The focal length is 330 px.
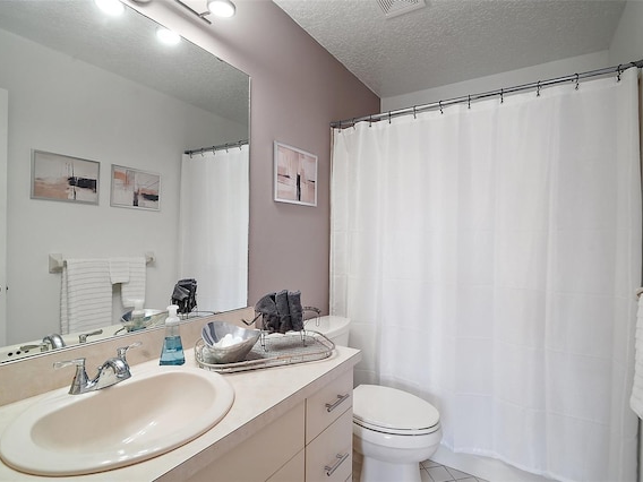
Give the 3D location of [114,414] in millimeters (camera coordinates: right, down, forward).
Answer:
(-555, 468, 904)

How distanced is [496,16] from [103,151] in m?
2.02

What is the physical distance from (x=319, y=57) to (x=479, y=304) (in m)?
1.77

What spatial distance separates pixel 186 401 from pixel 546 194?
1.75 meters

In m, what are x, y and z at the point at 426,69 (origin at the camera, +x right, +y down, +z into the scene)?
(0.75, -1.22, 2.34)

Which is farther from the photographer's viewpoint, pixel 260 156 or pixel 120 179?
pixel 260 156

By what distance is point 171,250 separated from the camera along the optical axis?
4.25ft

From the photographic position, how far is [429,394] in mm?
1873

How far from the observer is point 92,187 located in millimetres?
1054

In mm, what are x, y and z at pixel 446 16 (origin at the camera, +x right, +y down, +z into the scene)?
(679, -1215, 1775)

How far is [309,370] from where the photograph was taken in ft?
3.65

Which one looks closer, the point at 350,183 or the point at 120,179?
the point at 120,179

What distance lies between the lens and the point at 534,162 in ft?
5.29

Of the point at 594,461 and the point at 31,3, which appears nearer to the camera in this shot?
the point at 31,3

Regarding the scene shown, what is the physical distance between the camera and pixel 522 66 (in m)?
2.28

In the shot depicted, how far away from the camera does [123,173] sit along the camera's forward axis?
44.8 inches

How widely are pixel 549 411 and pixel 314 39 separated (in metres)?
2.39

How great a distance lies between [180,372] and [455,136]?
1717mm

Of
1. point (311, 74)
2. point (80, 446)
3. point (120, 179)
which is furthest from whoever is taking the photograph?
point (311, 74)

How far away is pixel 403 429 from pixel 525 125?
5.14ft

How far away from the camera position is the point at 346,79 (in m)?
2.38

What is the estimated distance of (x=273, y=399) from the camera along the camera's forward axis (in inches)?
35.6

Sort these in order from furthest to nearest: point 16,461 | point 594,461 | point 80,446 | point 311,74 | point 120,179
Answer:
point 311,74, point 594,461, point 120,179, point 80,446, point 16,461
